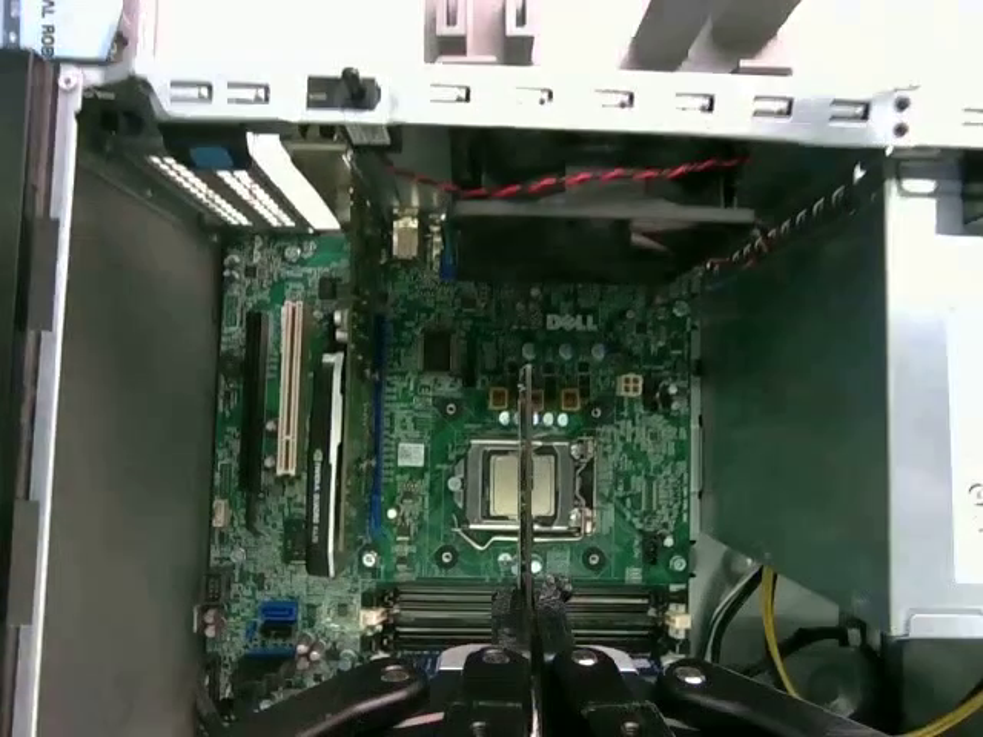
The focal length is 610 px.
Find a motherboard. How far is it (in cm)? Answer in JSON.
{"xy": [366, 490], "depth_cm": 27.8}
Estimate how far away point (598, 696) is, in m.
0.100
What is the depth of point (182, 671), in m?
0.283
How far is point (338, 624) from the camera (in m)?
0.304
